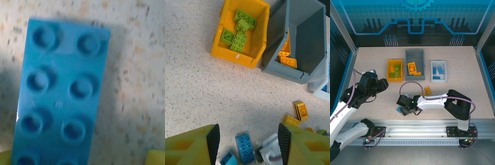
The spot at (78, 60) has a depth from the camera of 7 centimetres.
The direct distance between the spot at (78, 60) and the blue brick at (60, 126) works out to 3 centimetres.
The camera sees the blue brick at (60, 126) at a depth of 7 centimetres.
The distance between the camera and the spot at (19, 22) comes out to 9 centimetres.
